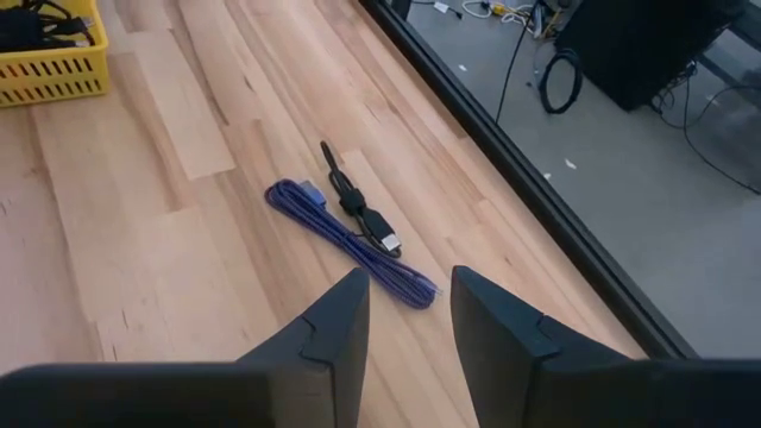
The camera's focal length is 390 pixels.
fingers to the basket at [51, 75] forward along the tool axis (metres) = 0.24
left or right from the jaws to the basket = left
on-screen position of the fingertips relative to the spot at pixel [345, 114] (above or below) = below
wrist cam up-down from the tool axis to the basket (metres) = 0.05 up
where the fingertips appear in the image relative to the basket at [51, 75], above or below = below
